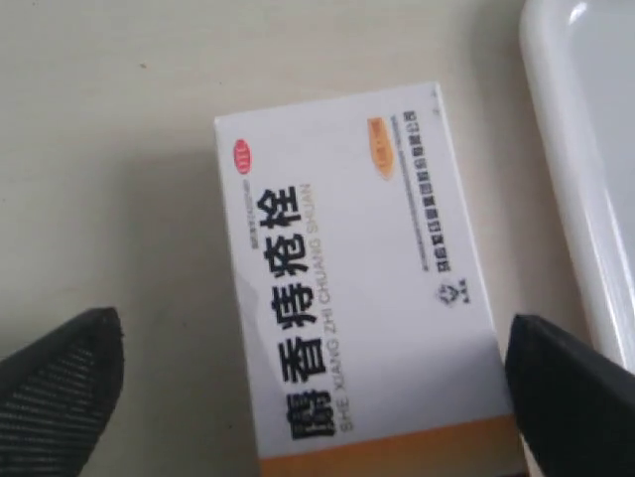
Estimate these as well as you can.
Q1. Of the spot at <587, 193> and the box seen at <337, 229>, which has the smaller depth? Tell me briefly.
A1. The box seen at <337, 229> is nearer.

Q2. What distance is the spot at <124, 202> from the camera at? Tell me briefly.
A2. It's 15.9 cm away.

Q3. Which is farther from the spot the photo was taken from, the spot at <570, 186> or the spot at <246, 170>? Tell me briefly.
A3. That would be the spot at <570, 186>.

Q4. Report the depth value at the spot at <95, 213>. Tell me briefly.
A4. Looks like 15.8 cm.

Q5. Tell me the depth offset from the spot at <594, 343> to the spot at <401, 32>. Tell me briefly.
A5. Around 2.5 cm deeper.

